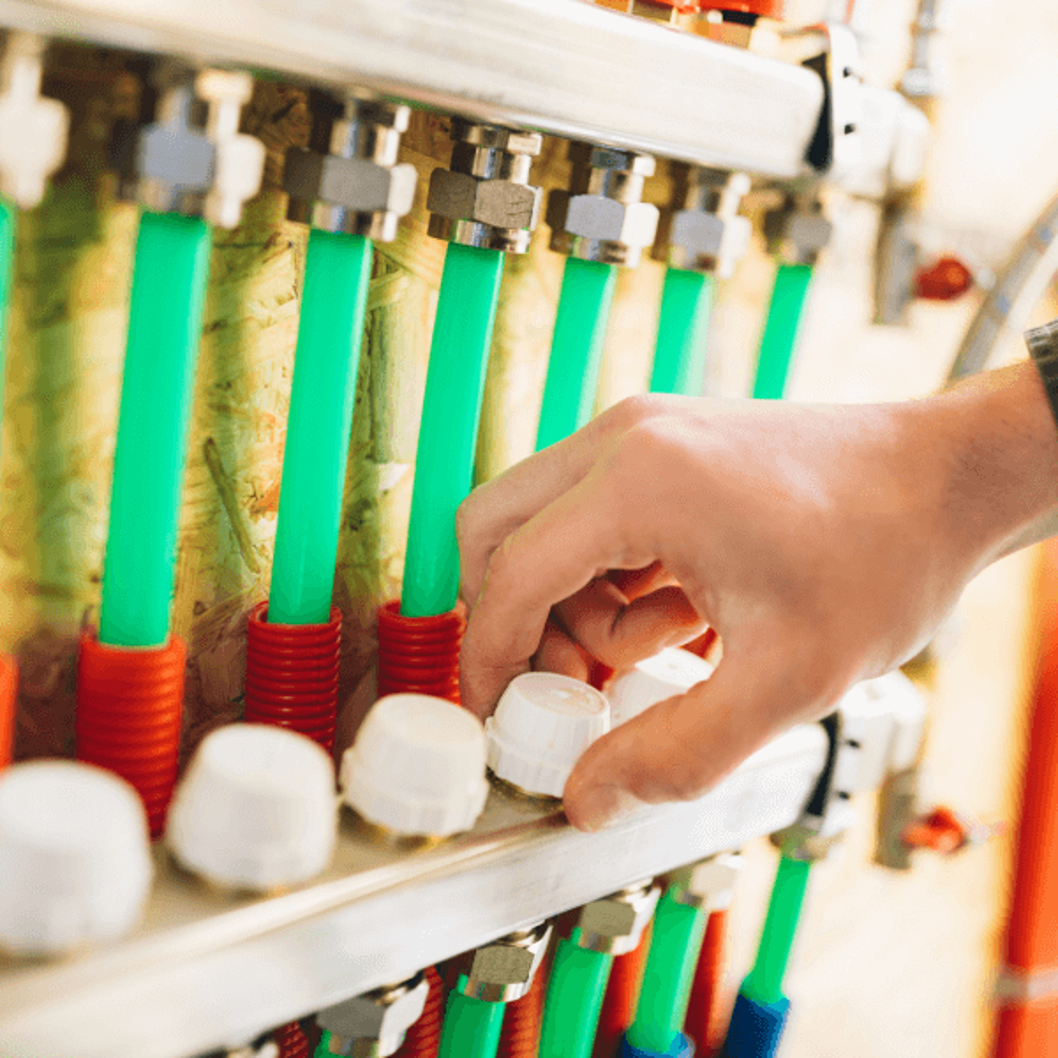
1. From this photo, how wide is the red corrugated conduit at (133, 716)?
1.0 inches
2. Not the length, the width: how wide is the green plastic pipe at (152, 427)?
0.6 inches
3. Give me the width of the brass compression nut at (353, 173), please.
1.2 inches
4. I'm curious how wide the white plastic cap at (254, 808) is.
1.5 inches
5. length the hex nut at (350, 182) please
1.2 inches
